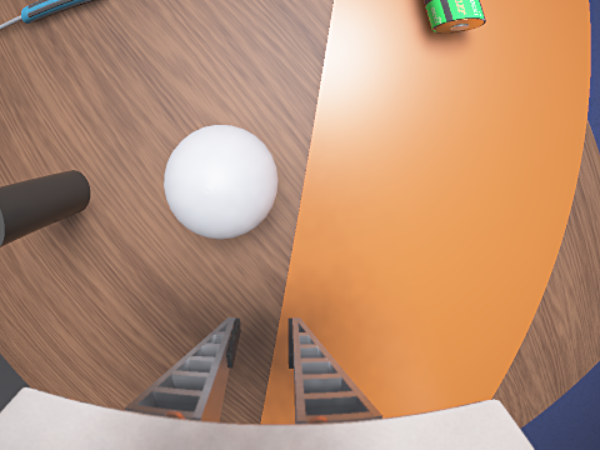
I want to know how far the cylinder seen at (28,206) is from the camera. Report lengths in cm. 12.6 centimetres.
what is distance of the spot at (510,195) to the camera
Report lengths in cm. 19.2 centimetres.
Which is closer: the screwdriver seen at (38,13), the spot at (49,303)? The screwdriver seen at (38,13).
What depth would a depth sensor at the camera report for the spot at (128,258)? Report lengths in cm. 19.9 centimetres.
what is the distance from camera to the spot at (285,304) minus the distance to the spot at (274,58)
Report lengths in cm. 3.8 centimetres.
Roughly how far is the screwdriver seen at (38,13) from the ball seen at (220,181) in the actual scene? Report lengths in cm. 19.1 centimetres.
